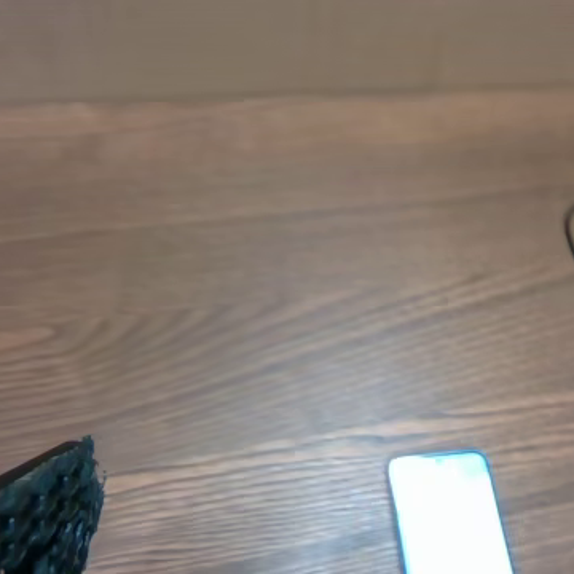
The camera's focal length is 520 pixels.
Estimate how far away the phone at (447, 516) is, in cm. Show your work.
Physical size ≈ 7.7 cm
Endpoints: (397, 525), (498, 507)
Size in pixels = sqrt((498 - 397)^2 + (525 - 507)^2) = 103 px
Depth = focal length * physical size / size in pixels = 520 * 7.7 / 103 = 38.9 cm
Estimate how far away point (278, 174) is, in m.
0.51
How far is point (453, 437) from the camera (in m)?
0.40
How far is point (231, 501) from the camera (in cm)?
35.9
